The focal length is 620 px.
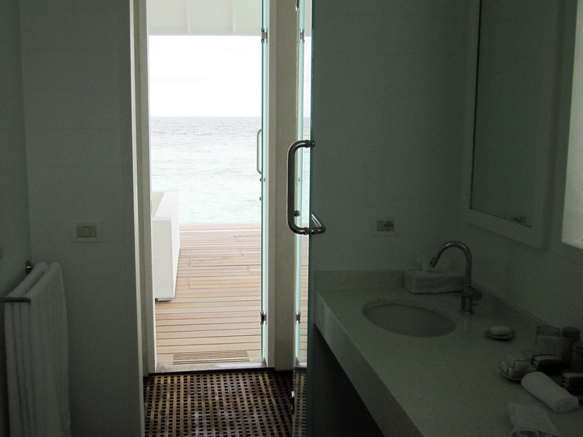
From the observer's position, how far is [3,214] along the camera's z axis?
2116 millimetres

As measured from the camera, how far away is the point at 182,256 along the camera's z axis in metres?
6.58

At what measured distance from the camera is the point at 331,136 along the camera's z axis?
94.8 inches

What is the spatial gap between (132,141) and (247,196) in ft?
38.6

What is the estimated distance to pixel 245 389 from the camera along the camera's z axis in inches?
133

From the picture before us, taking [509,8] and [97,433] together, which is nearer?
[509,8]

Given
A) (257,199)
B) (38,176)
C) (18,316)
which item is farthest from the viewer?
(257,199)

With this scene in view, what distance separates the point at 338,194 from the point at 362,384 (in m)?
0.86

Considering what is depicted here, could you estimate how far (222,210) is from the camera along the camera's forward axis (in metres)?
13.2

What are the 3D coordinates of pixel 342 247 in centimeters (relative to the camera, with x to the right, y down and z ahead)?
(20, 12, 248)

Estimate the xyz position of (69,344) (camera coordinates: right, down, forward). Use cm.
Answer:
(-92, 52, 255)

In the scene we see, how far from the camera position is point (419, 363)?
5.72 feet

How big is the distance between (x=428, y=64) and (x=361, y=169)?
476 millimetres

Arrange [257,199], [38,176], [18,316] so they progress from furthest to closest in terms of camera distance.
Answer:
1. [257,199]
2. [38,176]
3. [18,316]

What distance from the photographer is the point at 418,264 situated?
2.53 metres

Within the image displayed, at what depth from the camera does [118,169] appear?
244 cm

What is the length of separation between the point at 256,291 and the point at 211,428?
2328 millimetres

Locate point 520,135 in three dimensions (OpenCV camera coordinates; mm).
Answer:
(724, -263, 2007)

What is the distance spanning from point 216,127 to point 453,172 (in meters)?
17.6

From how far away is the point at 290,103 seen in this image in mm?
3340

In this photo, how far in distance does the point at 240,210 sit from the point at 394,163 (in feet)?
35.5

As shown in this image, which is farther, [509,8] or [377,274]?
[377,274]

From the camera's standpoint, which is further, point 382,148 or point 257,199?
point 257,199
